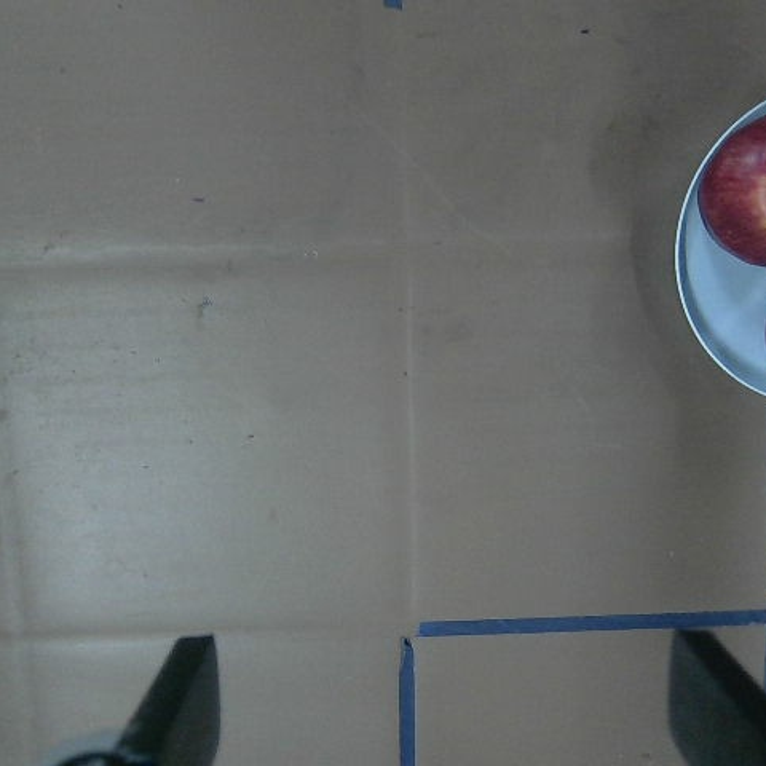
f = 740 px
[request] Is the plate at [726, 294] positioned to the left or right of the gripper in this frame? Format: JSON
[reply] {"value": "right"}
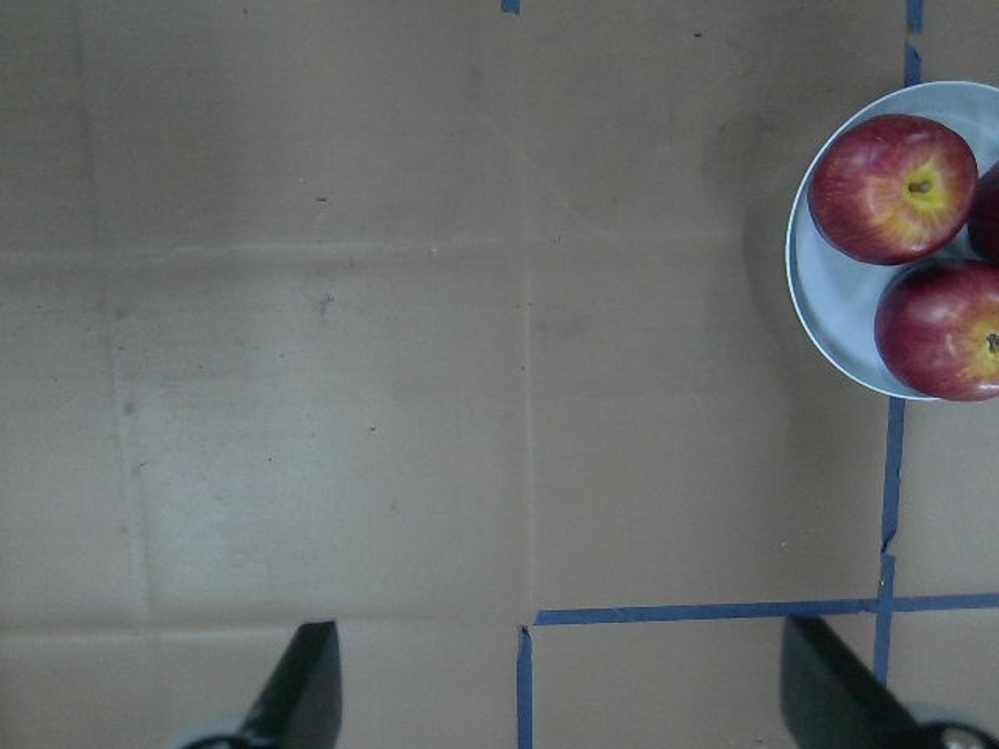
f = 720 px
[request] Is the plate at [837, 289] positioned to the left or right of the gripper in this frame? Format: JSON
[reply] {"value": "right"}
